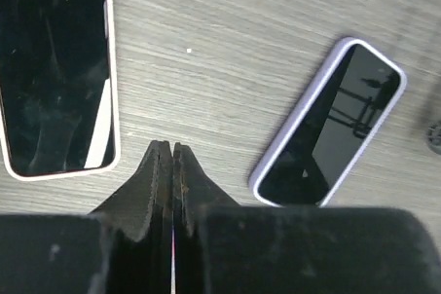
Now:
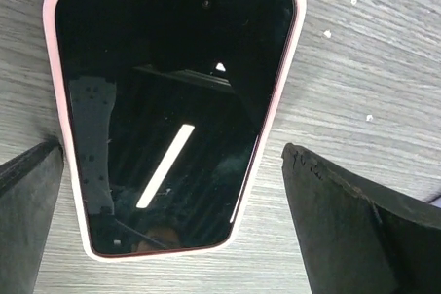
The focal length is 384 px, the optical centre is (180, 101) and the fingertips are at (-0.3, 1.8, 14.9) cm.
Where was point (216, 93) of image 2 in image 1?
[76, 19]
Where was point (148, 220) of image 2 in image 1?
[49, 129]
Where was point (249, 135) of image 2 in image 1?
[101, 48]
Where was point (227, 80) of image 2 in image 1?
[78, 8]
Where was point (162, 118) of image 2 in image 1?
[46, 36]
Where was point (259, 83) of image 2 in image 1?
[96, 8]
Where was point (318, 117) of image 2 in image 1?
[153, 49]
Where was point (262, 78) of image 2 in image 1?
[97, 4]
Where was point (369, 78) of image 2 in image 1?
[175, 18]
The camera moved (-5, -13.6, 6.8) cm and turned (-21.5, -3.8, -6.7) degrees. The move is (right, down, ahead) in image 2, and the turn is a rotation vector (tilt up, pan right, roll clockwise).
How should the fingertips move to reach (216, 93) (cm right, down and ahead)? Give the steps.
Match in image 1: (76, 19)
Lens distortion: small
Corrected for the turn = (76, 19) rotated by (21.5, 3.8, 6.7) degrees = (108, -163)
Parallax in y = -163 - 93 = -256 px
Pixels from centre = -163 - 101 = -264 px
Depth = (focal length * move down - pixels from centre * move ahead) / parallax = (384 * (-13.6) - (-264) * 6.8) / (-256) = (-5222.4 - (-1795.2)) / (-256) = -3427.2 / (-256) = 13.4 cm
Right of the camera = (x - centre x) * depth / focal length = (216 - 180) * 13.4 / 384 = 1.3 cm
Down from the camera = (y - centre y) * depth / focal length = (93 - 101) * 13.4 / 384 = -0.3 cm
Offset = (right, down, depth) - fingertips = (1.3, -0.3, 13.4) - (-0.3, 1.8, 14.9) = (1.6, -2.1, -1.5) cm
Between the fingers? no
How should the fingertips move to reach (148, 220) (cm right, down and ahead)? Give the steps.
Match in image 1: (49, 129)
Lens distortion: small
Corrected for the turn = (49, 129) rotated by (21.5, 3.8, 6.7) degrees = (77, -33)
Parallax in y = -33 - 220 = -253 px
Pixels from centre = -33 - 101 = -134 px
Depth = (focal length * move down - pixels from centre * move ahead) / parallax = (384 * (-13.6) - (-134) * 6.8) / (-253) = (-5222.4 - (-911.2)) / (-253) = -4311.2 / (-253) = 17.0 cm
Right of the camera = (x - centre x) * depth / focal length = (148 - 180) * 17.0 / 384 = -1.4 cm
Down from the camera = (y - centre y) * depth / focal length = (220 - 101) * 17.0 / 384 = 5.3 cm
Offset = (right, down, depth) - fingertips = (-1.4, 5.3, 17.0) - (-0.3, 1.8, 14.9) = (-1.1, 3.5, 2.1) cm
Between the fingers? no
